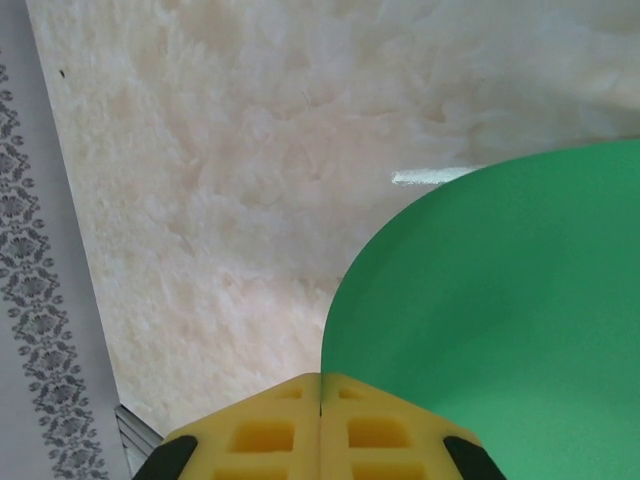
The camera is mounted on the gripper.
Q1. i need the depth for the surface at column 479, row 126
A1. roughly 17.7 cm

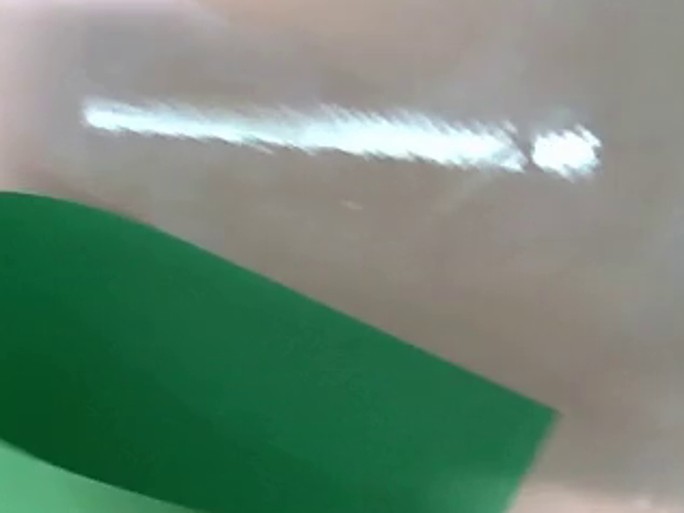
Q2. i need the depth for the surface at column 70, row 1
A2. roughly 11.1 cm

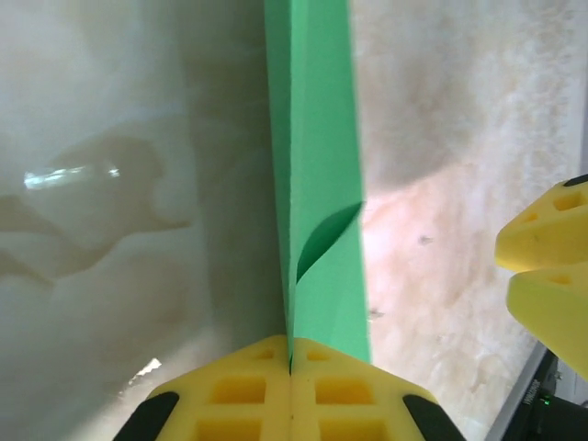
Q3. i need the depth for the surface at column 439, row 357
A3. roughly 22.2 cm

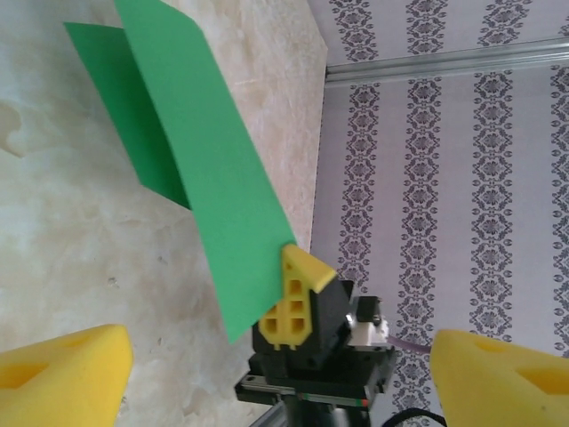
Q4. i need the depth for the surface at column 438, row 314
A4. roughly 69.6 cm

